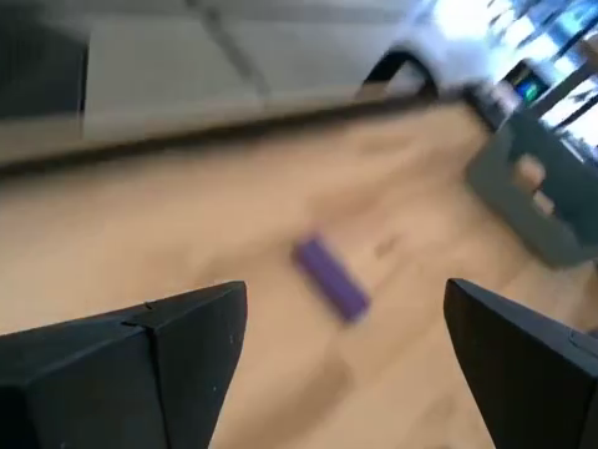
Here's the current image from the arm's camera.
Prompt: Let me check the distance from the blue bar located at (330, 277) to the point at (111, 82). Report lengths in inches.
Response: approx. 56.8 inches

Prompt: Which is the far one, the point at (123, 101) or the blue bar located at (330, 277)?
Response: the point at (123, 101)

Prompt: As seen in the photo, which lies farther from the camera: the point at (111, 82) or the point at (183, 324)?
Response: the point at (111, 82)

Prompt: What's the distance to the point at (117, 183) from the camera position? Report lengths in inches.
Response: approx. 11.6 inches

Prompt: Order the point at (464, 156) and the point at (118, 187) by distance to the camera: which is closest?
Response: the point at (118, 187)

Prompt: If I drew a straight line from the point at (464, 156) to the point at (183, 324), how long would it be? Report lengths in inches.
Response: approx. 21.6 inches

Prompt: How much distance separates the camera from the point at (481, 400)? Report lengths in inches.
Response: approx. 3.4 inches

